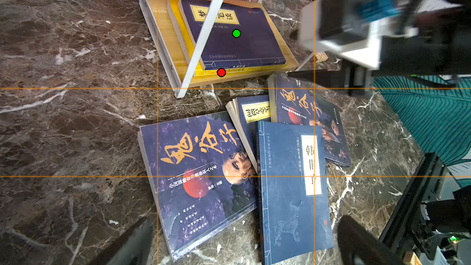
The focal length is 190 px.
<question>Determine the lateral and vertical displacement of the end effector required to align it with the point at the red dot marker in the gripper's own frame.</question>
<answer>Left: 3.3 centimeters, up: 0.6 centimeters</answer>
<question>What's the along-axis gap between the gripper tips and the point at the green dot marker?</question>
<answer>32.1 centimeters</answer>
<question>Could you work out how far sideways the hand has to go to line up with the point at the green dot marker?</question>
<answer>Left: 0.9 centimeters</answer>
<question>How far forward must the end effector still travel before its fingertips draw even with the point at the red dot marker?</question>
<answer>26.1 centimeters</answer>
